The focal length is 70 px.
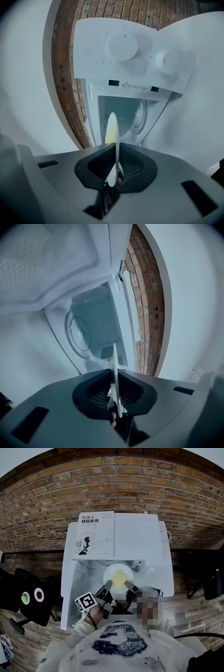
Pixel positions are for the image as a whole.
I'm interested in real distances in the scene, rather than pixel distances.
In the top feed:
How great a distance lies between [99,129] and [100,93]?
14.6 cm

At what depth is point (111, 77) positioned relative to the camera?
10.1 centimetres

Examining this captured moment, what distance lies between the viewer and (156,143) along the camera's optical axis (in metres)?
0.22

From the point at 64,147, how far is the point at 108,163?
4.554 ft

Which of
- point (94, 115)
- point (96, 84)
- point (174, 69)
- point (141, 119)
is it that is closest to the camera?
point (174, 69)

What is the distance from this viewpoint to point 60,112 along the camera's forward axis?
598mm

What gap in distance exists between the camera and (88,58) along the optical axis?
80 mm

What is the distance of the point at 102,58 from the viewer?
0.08 meters

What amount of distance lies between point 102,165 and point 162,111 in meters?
0.24

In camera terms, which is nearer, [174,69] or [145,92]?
[174,69]

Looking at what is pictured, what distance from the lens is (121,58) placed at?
7.1 centimetres

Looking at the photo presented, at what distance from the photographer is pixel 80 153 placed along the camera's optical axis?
65mm

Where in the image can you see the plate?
(113, 130)

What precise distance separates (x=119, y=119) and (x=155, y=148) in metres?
0.32

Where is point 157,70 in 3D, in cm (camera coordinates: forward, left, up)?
(8.7, -7.7, 7.3)

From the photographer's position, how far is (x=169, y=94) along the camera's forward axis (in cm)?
14.5

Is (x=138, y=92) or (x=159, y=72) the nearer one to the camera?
(x=159, y=72)

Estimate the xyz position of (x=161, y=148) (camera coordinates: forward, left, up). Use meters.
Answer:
(0.183, -0.178, -0.137)
